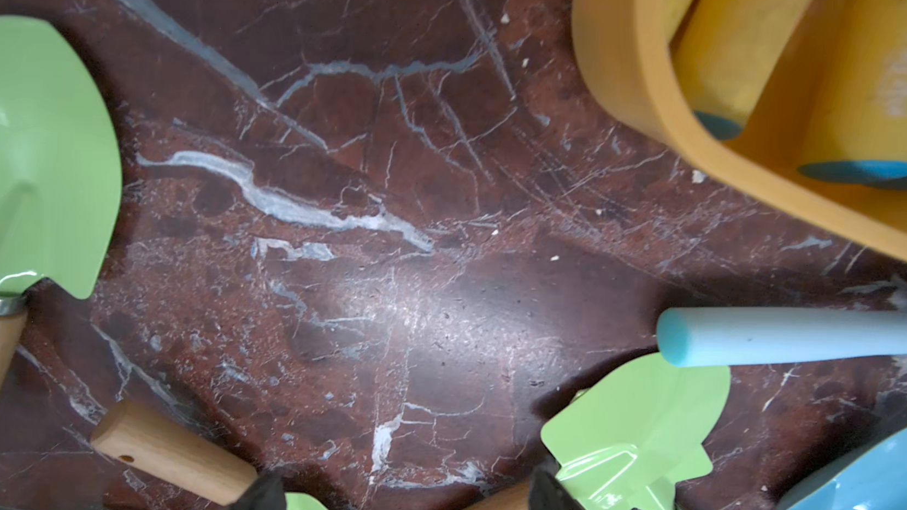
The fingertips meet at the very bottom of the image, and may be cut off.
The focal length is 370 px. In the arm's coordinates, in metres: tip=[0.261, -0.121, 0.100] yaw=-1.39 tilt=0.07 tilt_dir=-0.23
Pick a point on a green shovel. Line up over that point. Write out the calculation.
Green shovel: pixel (11, 149)
Spot straight below the gripper: (400, 315)
Error right in the picture ≈ -0.155 m
Error up in the picture ≈ 0.074 m
Picture right, in the arm's axes = (cos(yaw), sin(yaw)) = (cos(-1.39), sin(-1.39)) = (0.180, -0.984)
Picture up, in the arm's axes = (-sin(yaw), cos(yaw)) = (0.984, 0.180)
Move = error right × picture right + error up × picture up = -0.155 × (0.180, -0.984) + 0.074 × (0.984, 0.180) = (0.045, 0.166) m
Goal = tip + move = (0.261, -0.121) + (0.045, 0.166) = (0.306, 0.045) m
Distance to move = √(0.045² + 0.166²) = 0.172 m
Lined up before the move (within 0.02 m)? 0.172 ≥ 0.02, so no
